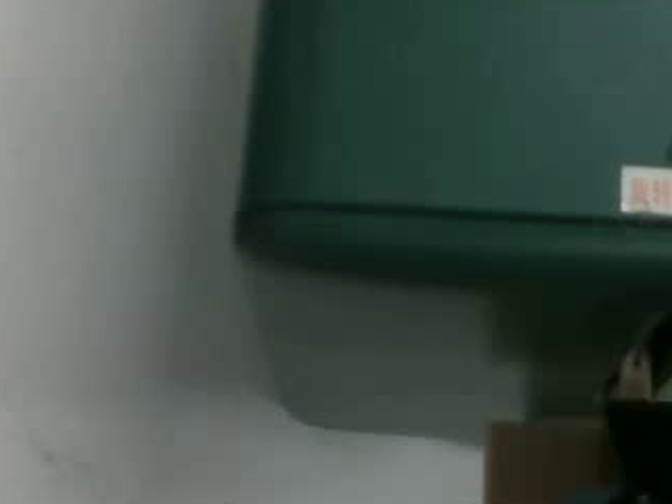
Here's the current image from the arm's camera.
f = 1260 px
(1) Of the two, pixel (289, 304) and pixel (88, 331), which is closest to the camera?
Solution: pixel (289, 304)
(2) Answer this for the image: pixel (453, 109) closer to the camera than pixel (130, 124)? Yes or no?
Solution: yes
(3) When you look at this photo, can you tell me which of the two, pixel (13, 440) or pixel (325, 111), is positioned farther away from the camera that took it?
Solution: pixel (13, 440)
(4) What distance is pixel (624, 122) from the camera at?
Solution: roughly 16.2cm
